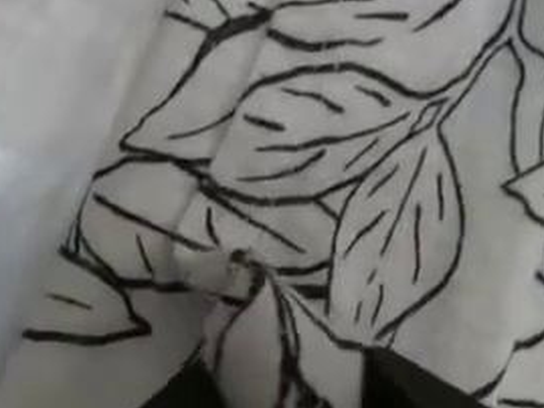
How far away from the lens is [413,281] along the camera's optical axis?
0.411ft

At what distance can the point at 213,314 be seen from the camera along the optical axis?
10.4 centimetres

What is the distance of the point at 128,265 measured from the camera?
0.107m

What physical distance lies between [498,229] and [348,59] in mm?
46

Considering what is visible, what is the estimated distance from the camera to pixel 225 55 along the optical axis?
118 millimetres

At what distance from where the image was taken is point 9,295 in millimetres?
102

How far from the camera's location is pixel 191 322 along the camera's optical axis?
0.355 ft

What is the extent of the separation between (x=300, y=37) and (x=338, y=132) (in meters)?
0.019

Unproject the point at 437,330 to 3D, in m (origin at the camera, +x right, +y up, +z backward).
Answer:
(0.032, -0.025, -0.126)

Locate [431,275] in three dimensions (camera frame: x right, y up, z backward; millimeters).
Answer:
(31, -14, -127)

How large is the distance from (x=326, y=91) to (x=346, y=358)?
0.161ft

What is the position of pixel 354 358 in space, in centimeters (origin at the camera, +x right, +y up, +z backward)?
(1.3, -2.5, -10.5)

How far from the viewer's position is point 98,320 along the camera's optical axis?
0.105m

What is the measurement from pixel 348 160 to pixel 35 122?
0.055m

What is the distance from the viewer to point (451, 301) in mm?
129

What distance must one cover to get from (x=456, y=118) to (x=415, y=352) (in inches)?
1.83

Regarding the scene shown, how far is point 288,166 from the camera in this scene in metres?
0.118
